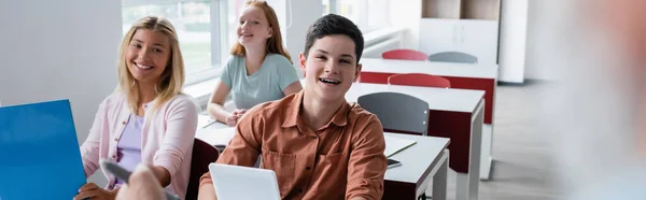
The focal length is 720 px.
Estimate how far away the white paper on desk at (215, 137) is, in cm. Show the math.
Edges: (195, 136), (233, 136)
Real span ≈ 14.0 cm
Span in pixels = 233 - 195 = 38 px
Depth = focal length × real span / span in pixels = 720 × 14.0 / 38 = 265.3 cm
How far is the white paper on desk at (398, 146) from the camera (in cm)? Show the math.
Edges: (384, 141), (416, 141)
Real span ≈ 10.8 cm
Span in pixels = 416 - 384 = 32 px
Depth = focal length × real span / span in pixels = 720 × 10.8 / 32 = 243.0 cm
